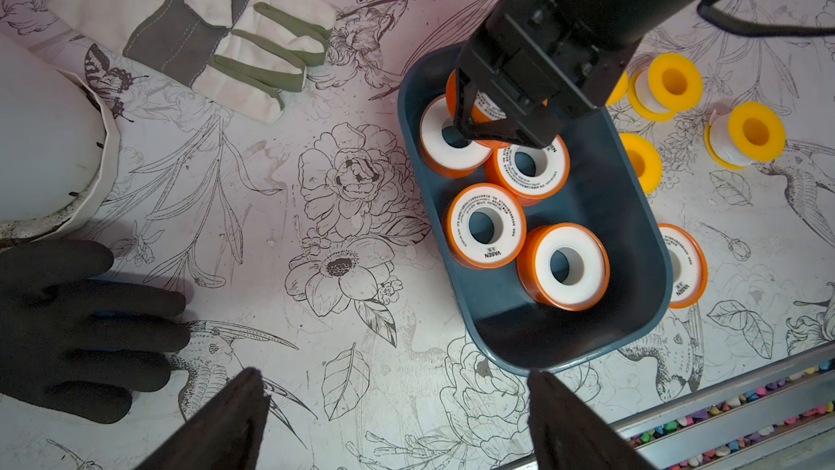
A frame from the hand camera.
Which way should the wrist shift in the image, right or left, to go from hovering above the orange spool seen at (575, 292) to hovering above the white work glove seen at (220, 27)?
Left.
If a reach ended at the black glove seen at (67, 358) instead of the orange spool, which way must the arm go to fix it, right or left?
Right.
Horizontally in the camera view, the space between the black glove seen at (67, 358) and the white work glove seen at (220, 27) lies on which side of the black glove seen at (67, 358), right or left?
Right.
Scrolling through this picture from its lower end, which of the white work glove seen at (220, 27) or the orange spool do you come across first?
The orange spool.
